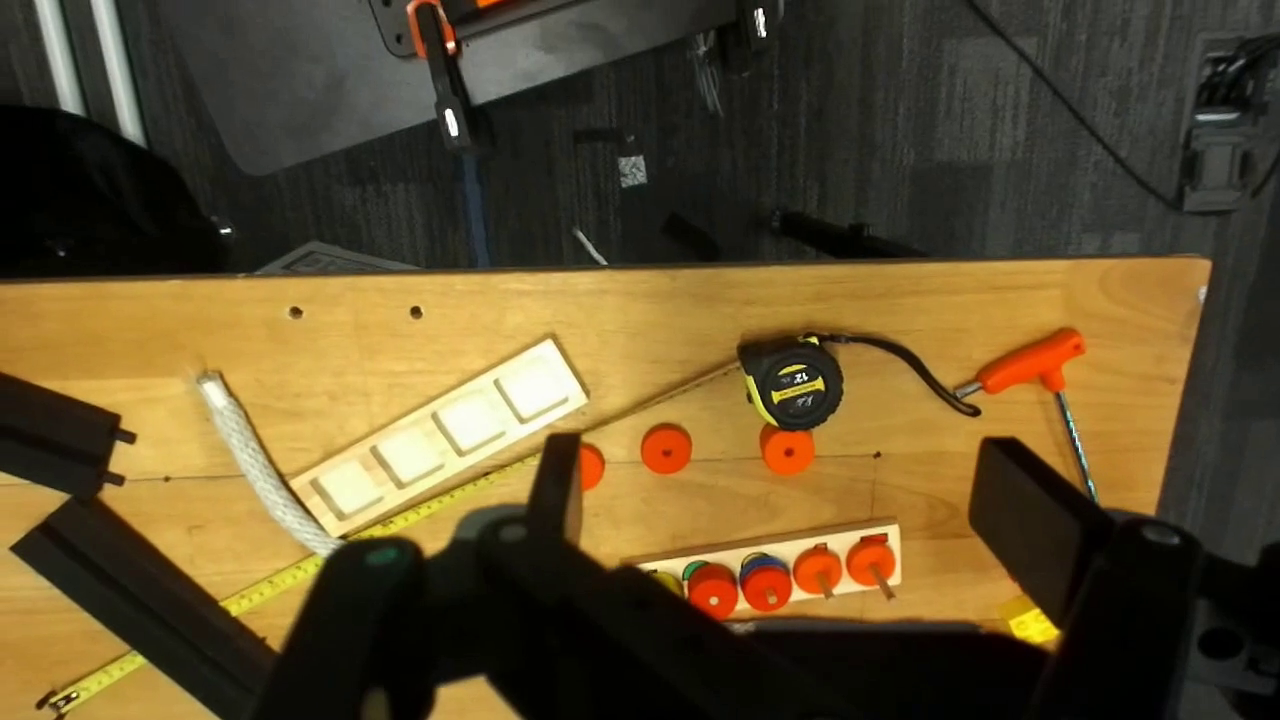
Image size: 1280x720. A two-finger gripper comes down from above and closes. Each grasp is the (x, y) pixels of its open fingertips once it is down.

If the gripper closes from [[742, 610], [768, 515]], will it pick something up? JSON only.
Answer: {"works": true}

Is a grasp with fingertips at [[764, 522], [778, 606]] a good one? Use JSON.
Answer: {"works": true}

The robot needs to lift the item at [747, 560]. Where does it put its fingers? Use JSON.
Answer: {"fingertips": [[774, 528], [837, 605]]}

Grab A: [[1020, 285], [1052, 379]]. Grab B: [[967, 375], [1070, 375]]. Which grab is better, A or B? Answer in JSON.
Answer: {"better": "B", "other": "finger_hits_object"}

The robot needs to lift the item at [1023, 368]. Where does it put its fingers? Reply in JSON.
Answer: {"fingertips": [[1015, 336], [1040, 407]]}

